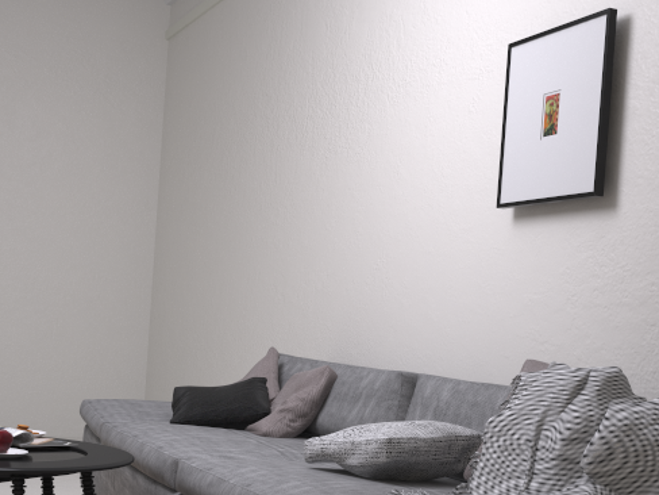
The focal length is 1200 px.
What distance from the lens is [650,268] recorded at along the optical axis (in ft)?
11.8

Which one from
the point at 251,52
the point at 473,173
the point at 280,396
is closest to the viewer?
the point at 473,173

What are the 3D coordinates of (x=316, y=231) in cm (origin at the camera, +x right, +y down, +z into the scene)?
(-7, -7, 594)

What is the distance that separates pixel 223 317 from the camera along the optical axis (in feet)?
23.5

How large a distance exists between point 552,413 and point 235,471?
0.98 meters

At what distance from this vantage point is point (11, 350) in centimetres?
829

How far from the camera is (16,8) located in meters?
8.42

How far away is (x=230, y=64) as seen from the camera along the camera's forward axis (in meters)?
7.45

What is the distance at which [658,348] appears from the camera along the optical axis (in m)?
3.51

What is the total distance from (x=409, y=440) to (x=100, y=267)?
555cm

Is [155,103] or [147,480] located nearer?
[147,480]

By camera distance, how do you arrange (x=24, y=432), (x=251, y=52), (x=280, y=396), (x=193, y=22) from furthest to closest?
(x=193, y=22) > (x=251, y=52) > (x=280, y=396) > (x=24, y=432)

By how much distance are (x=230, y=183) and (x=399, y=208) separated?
7.57ft

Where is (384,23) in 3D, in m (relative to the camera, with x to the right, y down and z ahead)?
(0.24, -0.99, 5.45)

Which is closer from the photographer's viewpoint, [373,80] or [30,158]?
[373,80]

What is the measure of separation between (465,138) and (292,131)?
1.85 metres

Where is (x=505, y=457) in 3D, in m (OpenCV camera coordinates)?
(0.46, 0.55, 3.14)

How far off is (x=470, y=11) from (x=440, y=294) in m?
1.09

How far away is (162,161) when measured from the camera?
28.6ft

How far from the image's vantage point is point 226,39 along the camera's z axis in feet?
24.8

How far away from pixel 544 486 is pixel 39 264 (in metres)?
6.03

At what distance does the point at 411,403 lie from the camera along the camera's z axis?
4182 millimetres

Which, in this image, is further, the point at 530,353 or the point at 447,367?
the point at 447,367
